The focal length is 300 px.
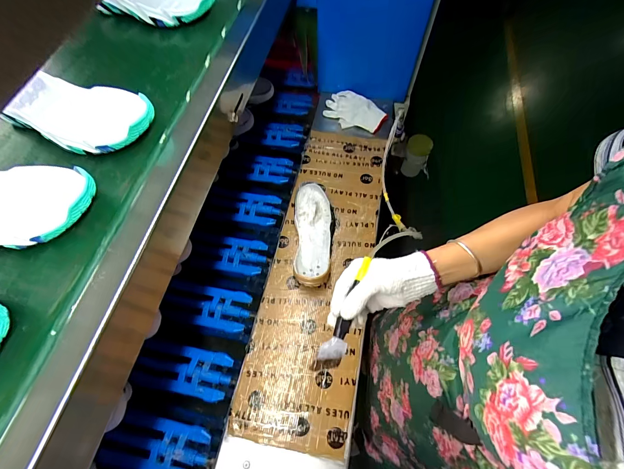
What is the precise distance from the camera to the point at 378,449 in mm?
576

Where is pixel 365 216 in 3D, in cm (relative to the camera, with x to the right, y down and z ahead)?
(13.8, -4.6, 78.0)

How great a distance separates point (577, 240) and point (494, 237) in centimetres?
20.1

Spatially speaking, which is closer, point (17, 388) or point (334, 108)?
point (17, 388)

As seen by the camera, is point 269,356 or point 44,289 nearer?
point 44,289

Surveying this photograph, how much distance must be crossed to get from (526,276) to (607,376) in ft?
0.262

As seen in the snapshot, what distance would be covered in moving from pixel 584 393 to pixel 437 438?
281mm

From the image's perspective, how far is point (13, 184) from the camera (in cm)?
33.8

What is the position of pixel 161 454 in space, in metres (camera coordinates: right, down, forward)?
(-0.295, 0.431, 0.593)

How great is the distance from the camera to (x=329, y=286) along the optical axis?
0.697 m

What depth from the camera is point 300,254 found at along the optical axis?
706 millimetres

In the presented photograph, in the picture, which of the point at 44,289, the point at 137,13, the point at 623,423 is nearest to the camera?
the point at 623,423

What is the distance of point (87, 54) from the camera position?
48.5cm

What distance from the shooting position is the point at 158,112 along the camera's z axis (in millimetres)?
419

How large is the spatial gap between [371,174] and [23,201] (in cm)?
71.7

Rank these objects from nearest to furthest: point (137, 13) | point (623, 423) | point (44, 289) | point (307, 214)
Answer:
1. point (623, 423)
2. point (44, 289)
3. point (137, 13)
4. point (307, 214)

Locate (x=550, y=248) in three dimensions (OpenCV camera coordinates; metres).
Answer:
(0.189, 0.011, 0.240)

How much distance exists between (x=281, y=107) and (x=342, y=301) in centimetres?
83.1

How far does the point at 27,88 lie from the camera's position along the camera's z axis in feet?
1.348

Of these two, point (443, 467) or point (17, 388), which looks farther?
point (443, 467)

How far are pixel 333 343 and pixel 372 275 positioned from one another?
0.105m

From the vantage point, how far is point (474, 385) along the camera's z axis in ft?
0.816

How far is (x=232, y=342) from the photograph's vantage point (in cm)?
86.8
